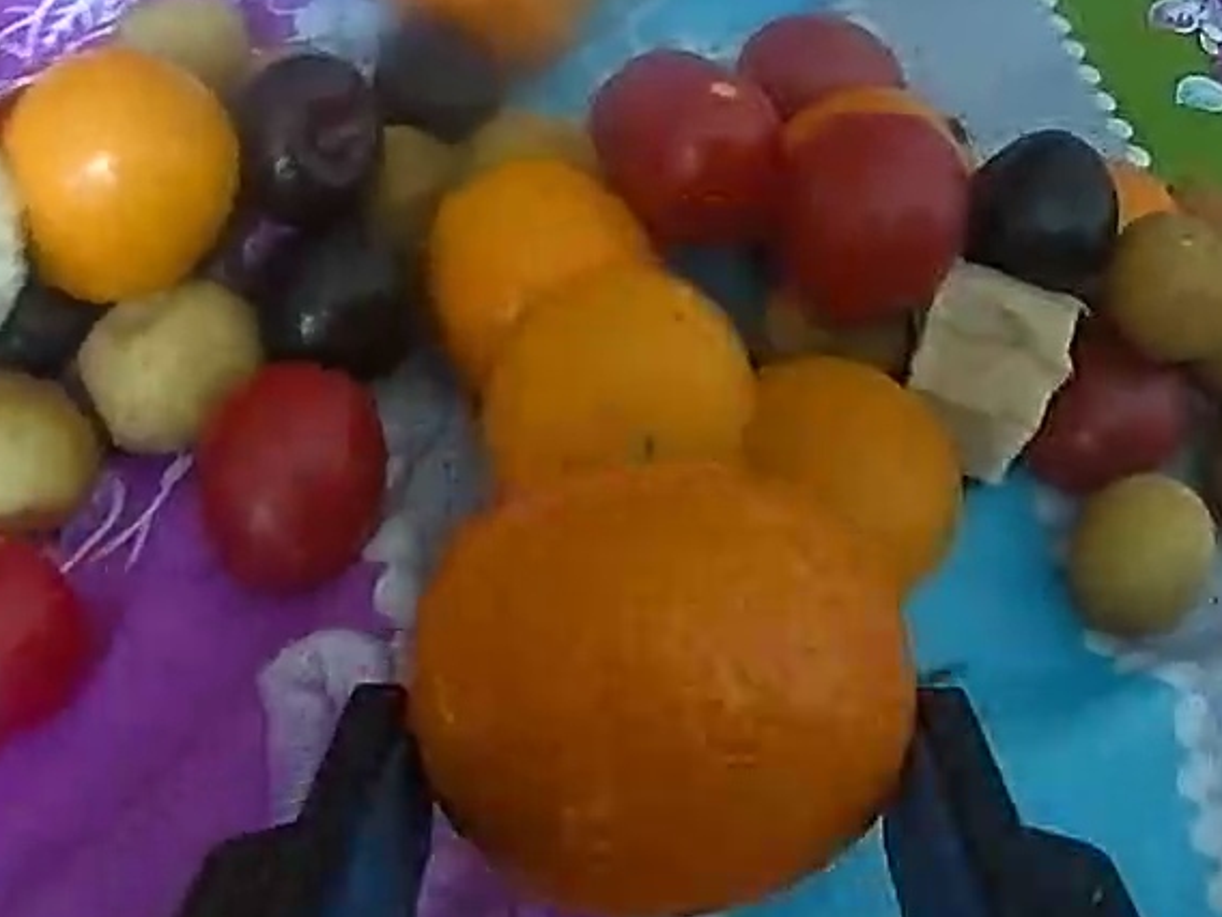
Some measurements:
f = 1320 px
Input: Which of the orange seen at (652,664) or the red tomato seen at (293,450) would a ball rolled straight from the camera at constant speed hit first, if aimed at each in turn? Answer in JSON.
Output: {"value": "the orange"}
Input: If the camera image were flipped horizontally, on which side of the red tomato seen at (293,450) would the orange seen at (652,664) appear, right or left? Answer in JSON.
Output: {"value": "left"}
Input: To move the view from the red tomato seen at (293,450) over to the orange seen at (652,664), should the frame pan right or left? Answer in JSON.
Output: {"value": "right"}
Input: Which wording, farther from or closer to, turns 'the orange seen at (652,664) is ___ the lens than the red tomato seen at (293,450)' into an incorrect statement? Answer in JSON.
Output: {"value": "farther from"}
